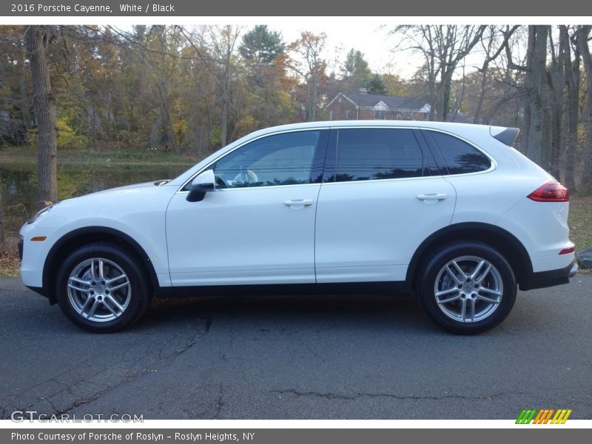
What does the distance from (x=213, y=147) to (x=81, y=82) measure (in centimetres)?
3166

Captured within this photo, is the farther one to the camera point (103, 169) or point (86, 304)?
point (103, 169)

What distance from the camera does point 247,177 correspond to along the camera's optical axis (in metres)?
4.78

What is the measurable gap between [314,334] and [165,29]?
6.46 metres

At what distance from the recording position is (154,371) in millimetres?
3990

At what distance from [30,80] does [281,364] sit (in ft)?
33.0

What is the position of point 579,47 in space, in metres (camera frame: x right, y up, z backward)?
(10.81, 6.64, -19.89)

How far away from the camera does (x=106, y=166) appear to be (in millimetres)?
13969

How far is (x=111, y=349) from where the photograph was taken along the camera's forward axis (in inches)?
175

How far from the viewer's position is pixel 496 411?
11.0ft

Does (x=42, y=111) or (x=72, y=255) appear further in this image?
(x=42, y=111)

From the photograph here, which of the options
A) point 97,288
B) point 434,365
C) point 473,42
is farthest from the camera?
point 473,42

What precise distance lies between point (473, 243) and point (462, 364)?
1.10 m

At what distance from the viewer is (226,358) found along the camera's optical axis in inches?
165

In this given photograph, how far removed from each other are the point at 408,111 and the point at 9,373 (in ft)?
120

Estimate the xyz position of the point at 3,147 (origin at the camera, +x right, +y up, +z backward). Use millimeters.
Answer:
(-7565, 1922, -13492)

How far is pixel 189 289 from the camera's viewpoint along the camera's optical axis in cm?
474

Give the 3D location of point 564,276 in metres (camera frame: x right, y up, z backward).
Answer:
(2.38, -0.48, -4.61)

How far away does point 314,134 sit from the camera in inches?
191

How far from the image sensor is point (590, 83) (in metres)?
18.9

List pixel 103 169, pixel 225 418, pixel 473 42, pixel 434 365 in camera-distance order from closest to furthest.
1. pixel 225 418
2. pixel 434 365
3. pixel 103 169
4. pixel 473 42

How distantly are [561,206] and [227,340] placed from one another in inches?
124

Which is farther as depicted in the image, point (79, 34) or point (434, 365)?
point (79, 34)
